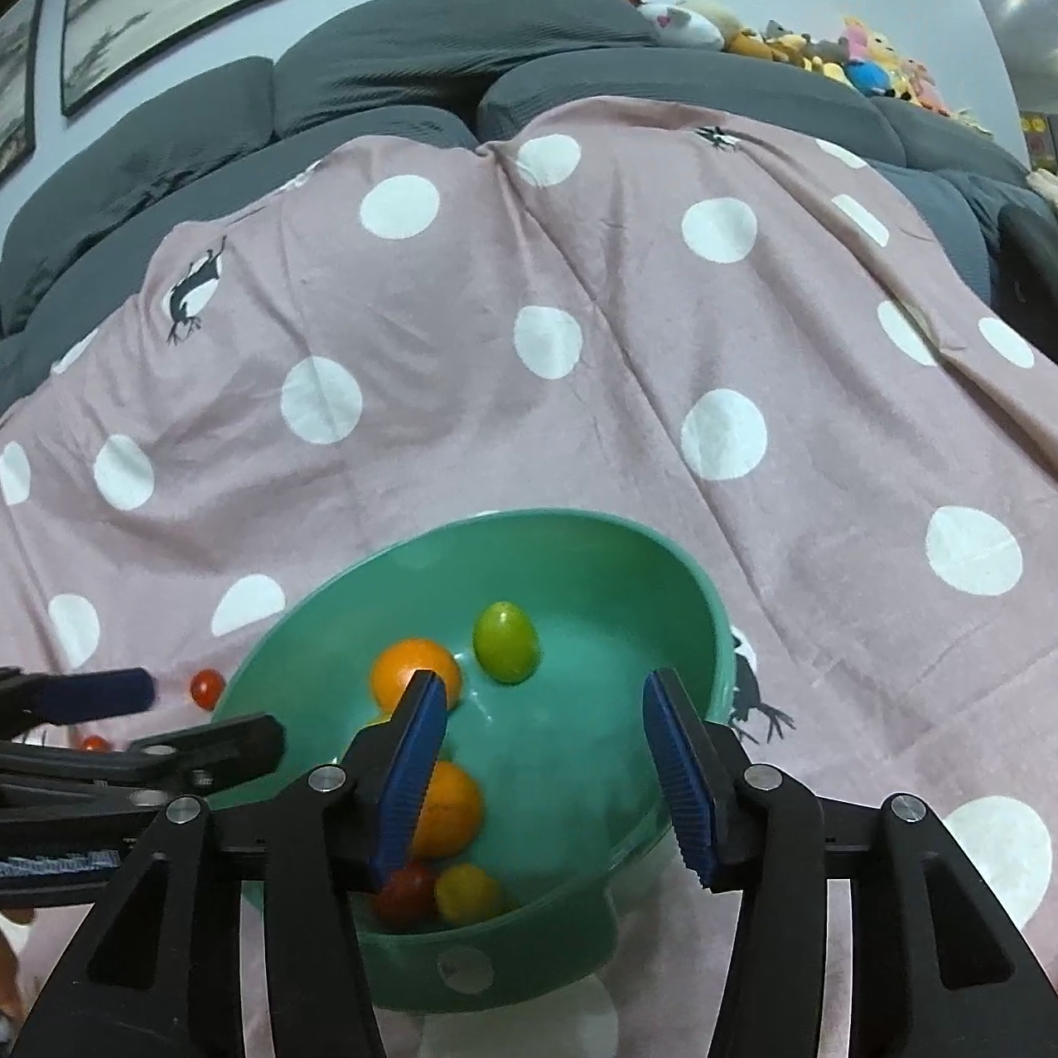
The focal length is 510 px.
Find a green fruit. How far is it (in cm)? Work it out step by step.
Position in the image: (508, 652)
Edge pixels: (492, 604), (518, 683)
Size in pixels = √((518 − 492)² + (683 − 604)²) = 83 px
Physical size ≈ 4.3 cm
Depth = focal length × physical size / size in pixels = 510 × 4.3 / 83 = 26.4 cm
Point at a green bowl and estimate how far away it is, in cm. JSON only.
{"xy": [618, 603], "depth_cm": 23.6}
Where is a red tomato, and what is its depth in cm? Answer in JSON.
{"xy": [402, 906], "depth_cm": 14.5}
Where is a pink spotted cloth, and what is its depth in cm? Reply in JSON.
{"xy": [715, 338], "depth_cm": 35.2}
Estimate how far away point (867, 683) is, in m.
0.213
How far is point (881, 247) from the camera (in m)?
0.308
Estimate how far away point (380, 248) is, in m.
0.340
